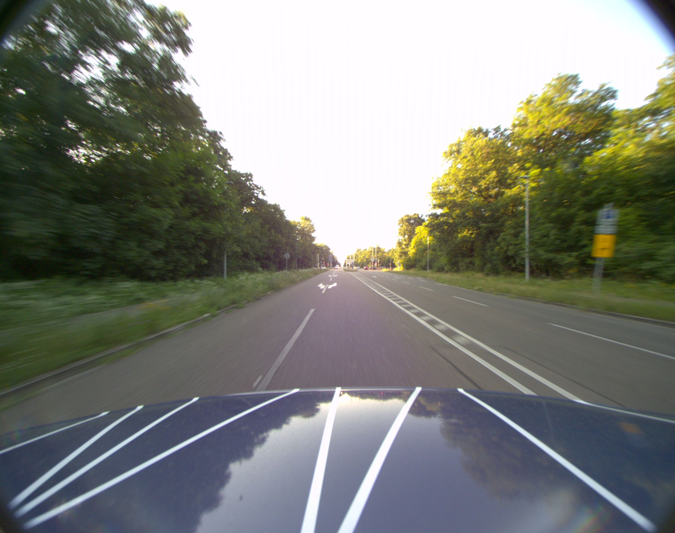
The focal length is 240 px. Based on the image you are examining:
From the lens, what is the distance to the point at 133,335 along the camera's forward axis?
534 cm

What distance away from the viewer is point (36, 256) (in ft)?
25.0

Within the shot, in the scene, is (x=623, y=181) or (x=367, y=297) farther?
(x=623, y=181)

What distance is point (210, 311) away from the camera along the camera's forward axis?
8.28 metres

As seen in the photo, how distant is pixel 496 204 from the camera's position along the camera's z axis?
23904mm

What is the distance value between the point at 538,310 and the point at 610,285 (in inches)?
337

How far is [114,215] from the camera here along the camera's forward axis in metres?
11.0

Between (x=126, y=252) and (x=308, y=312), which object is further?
(x=126, y=252)

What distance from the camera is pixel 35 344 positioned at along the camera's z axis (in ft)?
13.5

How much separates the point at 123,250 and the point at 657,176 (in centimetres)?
3060

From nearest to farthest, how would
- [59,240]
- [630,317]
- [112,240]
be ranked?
[630,317] → [59,240] → [112,240]

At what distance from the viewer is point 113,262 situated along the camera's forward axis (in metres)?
10.7

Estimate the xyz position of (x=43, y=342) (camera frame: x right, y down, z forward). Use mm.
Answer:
(-5227, 1288, 4195)

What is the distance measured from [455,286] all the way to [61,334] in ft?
72.0

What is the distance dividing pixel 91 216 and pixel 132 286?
3.22m

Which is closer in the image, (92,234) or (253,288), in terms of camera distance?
(92,234)

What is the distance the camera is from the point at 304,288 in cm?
1790

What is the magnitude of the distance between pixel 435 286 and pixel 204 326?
17.1 metres

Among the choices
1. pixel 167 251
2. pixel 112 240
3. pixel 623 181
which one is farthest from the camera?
pixel 623 181

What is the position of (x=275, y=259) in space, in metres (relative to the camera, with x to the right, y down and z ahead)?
(-10.12, -1.58, 37.64)

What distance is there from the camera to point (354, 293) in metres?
13.6

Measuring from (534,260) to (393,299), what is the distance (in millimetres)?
17098

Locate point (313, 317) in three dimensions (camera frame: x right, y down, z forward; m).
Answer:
(-0.84, 1.59, 7.75)
